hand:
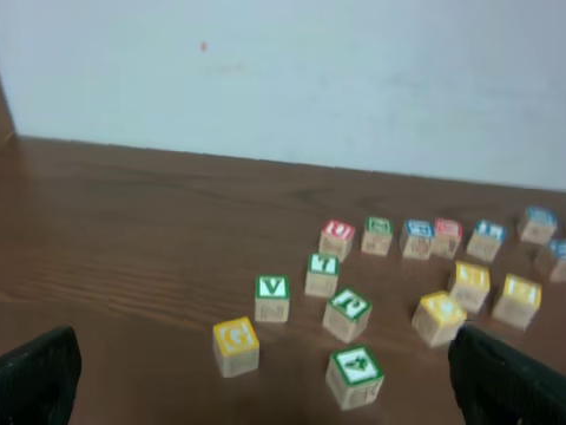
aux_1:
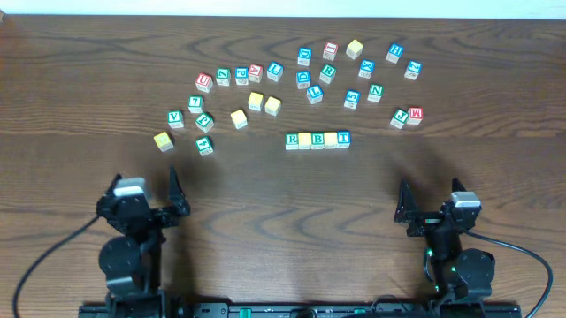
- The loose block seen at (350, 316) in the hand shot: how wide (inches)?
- 1.6 inches
